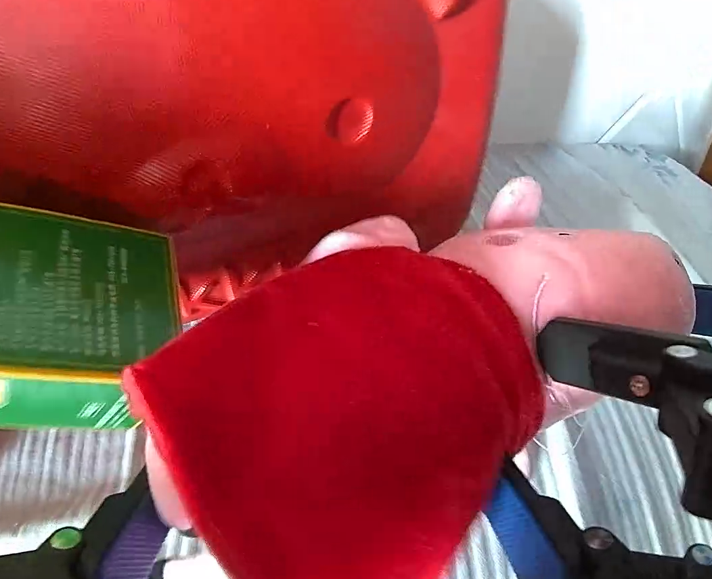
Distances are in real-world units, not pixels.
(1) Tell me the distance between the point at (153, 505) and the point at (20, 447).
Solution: 6.2 inches
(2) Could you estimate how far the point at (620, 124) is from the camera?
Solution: 17.1 inches
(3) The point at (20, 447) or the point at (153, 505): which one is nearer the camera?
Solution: the point at (153, 505)
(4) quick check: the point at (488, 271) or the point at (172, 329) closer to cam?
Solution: the point at (172, 329)
